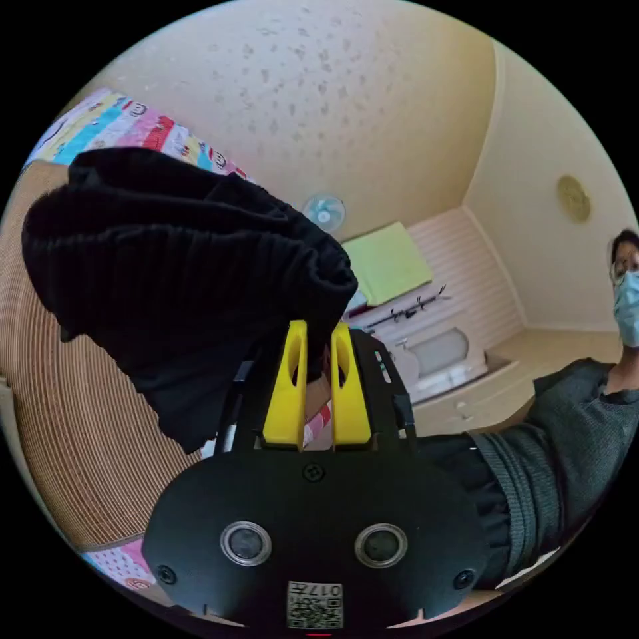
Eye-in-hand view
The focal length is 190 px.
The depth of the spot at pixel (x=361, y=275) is 226 centimetres.
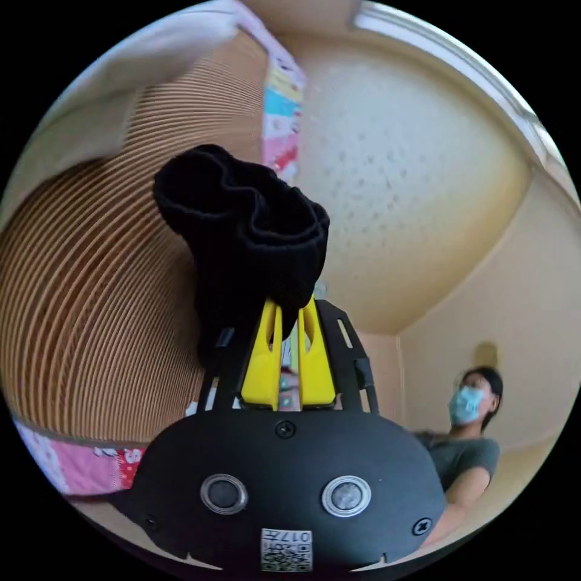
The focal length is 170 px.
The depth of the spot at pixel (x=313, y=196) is 114 centimetres.
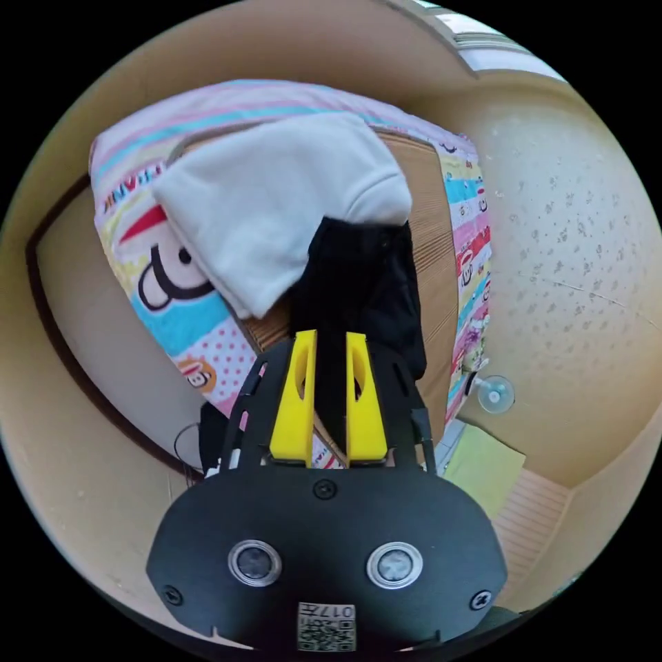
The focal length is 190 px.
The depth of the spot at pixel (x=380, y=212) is 22 centimetres.
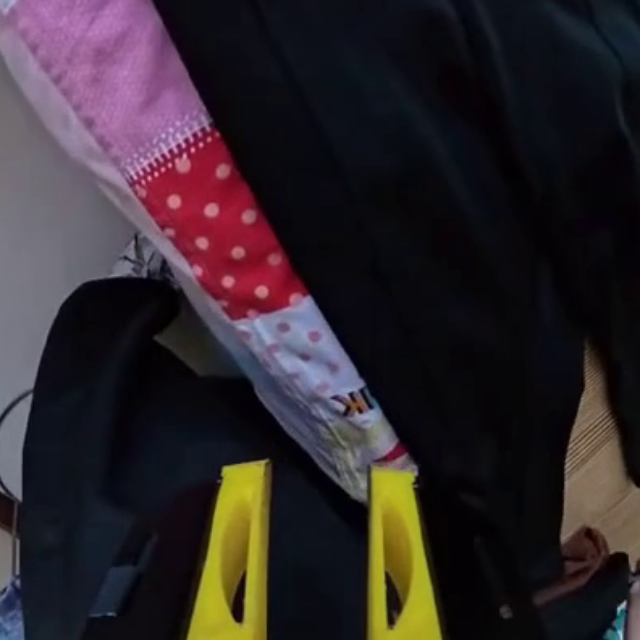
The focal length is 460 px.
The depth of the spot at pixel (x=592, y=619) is 67 centimetres.
